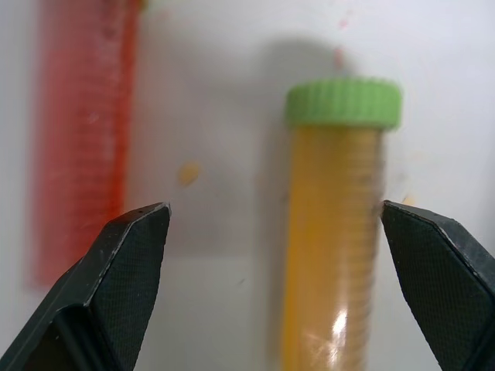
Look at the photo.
Tell me the coordinates of the yellow tube in the camera's frame of reference, where the axes are x right, y down, z forward, in inches.

(1.1, -0.1, 3.6)

